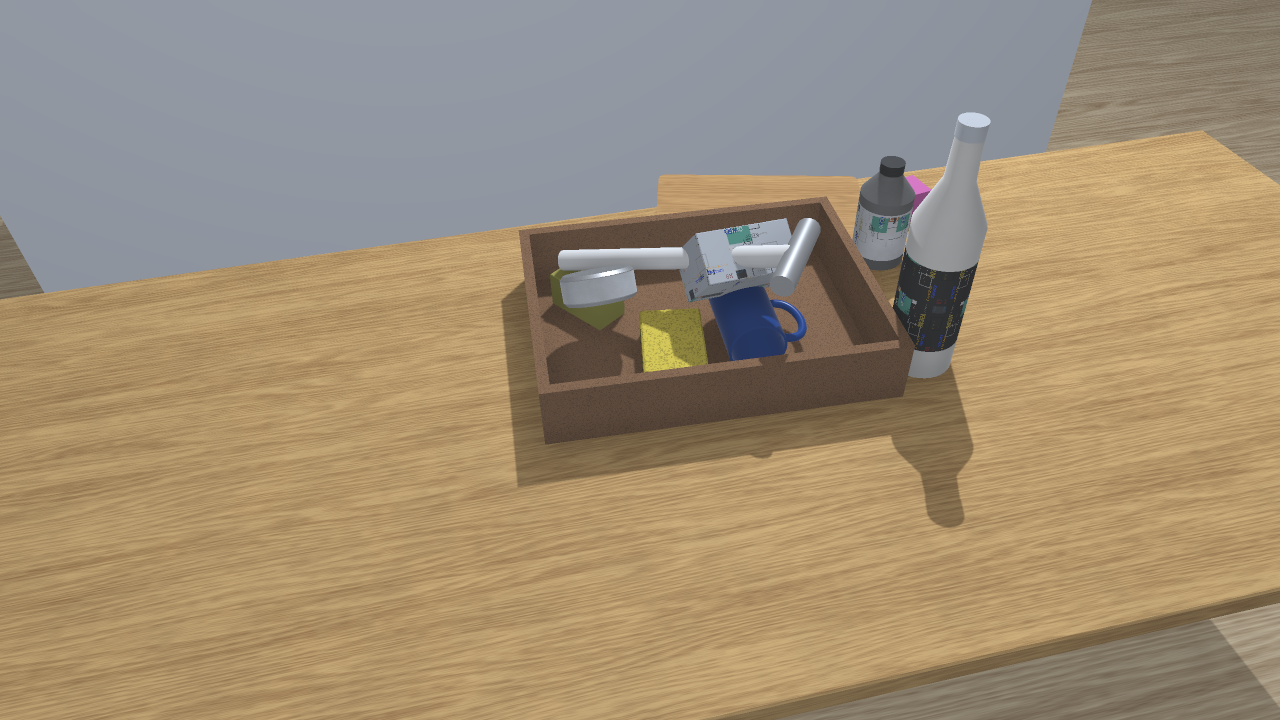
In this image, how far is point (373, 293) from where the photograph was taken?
3.913 feet

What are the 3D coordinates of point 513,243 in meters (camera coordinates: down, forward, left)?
(-0.160, 1.270, 0.174)

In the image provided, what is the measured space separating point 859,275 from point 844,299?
6.7 cm

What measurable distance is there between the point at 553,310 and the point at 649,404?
240 millimetres

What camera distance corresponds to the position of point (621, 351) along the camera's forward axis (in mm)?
1091

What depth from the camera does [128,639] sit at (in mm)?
824

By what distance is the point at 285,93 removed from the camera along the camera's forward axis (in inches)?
57.77

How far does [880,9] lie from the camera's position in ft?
5.249

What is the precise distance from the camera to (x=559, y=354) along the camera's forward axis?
108.9 cm

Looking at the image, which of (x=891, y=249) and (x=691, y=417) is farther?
(x=891, y=249)

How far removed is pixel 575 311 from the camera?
113.5cm

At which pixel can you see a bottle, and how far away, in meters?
(884,215), 1.149 meters

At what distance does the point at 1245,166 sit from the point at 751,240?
87.3cm

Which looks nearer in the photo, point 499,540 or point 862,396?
point 499,540

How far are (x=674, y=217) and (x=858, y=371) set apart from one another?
325 millimetres

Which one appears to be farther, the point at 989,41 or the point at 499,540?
the point at 989,41

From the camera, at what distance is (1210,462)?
95.3 centimetres

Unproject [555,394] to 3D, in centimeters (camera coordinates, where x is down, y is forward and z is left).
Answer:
(3.5, 94.0, 8.6)
